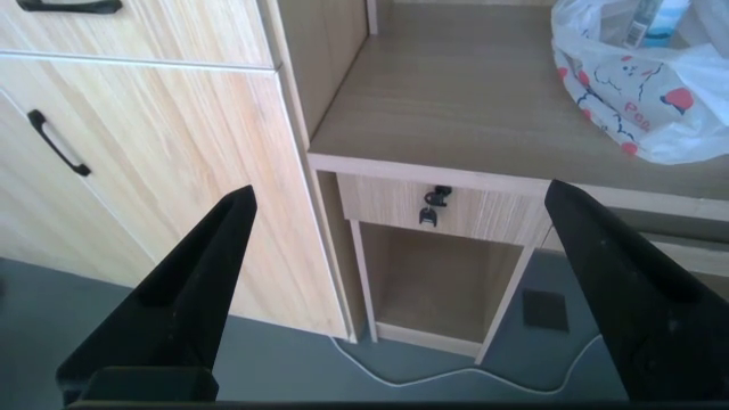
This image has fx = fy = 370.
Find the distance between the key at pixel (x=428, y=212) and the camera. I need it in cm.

49.9 cm

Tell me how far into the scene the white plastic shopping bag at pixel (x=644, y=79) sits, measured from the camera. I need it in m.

0.405 m

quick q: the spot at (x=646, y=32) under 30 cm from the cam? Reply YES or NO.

NO

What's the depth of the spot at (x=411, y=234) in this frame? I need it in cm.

105.9 cm

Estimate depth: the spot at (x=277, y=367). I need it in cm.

96.7 cm

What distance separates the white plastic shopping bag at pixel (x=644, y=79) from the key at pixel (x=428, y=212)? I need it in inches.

11.0 in

